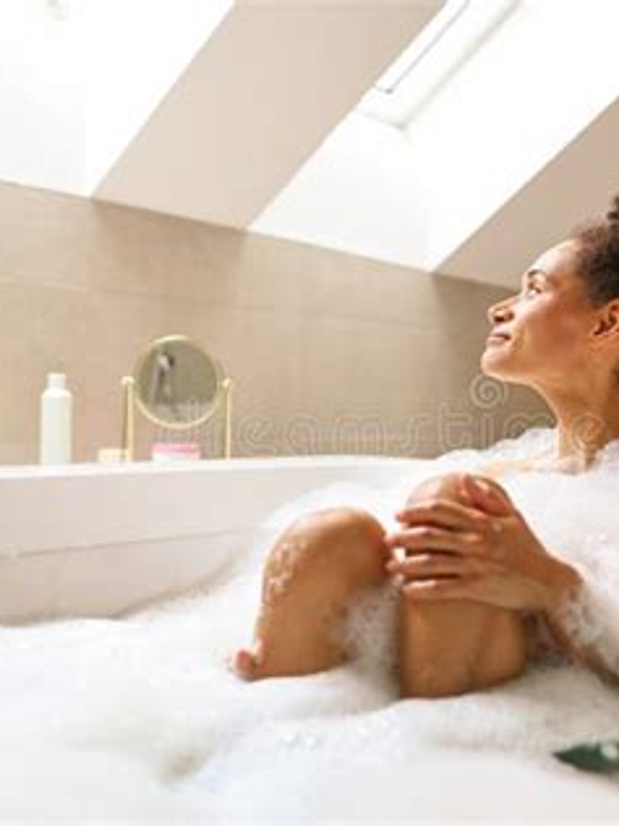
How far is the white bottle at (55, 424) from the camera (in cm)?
171.3
